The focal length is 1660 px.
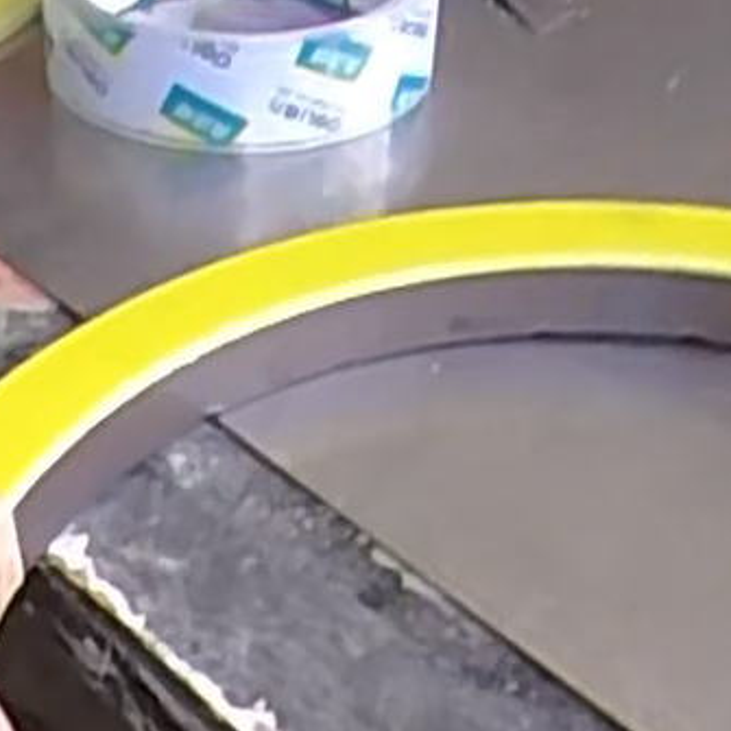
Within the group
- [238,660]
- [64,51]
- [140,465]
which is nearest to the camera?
[238,660]

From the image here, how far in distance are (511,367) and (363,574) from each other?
0.06 metres

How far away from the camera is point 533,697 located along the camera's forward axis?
23.1 cm

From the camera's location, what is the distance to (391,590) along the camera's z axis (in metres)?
0.25

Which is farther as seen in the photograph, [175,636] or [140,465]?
[140,465]

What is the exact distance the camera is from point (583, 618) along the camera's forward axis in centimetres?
24.0

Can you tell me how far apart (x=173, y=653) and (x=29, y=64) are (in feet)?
0.62

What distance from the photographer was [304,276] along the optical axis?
0.28 m

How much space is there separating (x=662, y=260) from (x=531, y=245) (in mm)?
22

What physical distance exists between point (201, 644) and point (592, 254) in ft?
0.33

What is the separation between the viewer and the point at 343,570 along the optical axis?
0.820 feet

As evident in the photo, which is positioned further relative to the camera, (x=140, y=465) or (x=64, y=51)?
(x=64, y=51)

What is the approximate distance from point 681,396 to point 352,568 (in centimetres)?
7.5

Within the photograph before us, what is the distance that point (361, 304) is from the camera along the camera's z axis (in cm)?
28.1

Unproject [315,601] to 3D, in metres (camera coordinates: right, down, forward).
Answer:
(-0.007, 0.034, 0.243)

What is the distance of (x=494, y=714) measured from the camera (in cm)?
22.9

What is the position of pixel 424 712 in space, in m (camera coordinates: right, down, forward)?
(0.008, 0.047, 0.228)

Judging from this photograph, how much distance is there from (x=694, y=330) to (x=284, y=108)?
9.9 centimetres

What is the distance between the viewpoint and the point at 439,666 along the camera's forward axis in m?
0.23

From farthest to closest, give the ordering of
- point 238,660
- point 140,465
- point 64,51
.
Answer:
point 64,51, point 140,465, point 238,660

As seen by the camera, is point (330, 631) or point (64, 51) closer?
point (330, 631)

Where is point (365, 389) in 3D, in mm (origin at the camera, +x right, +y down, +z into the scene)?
(0, 4, 290)

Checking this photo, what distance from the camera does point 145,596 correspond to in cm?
24.3
